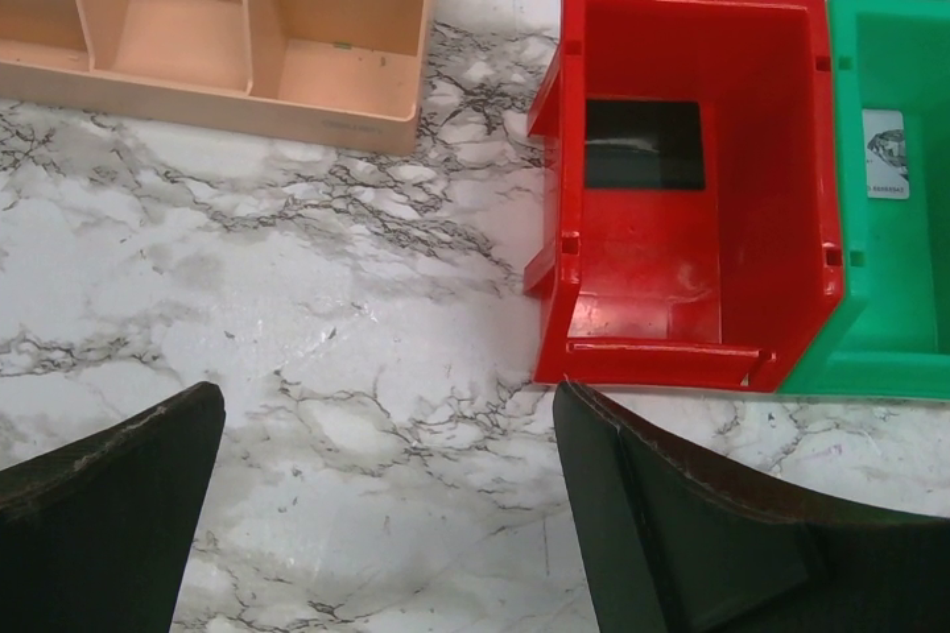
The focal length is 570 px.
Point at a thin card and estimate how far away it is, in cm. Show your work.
Pixel: (884, 132)
Edges: (883, 111), (889, 198)
Apparent size = √((889 − 883)² + (198 − 111)²) = 87 px
True size ≈ 5.2 cm
Depth = focal length × true size / apparent size = 570 × 5.2 / 87 = 34.1 cm
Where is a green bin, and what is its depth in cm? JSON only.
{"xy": [916, 251], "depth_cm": 31.7}
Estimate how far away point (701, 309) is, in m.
0.310
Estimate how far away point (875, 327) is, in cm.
31.1
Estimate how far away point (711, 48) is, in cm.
27.5
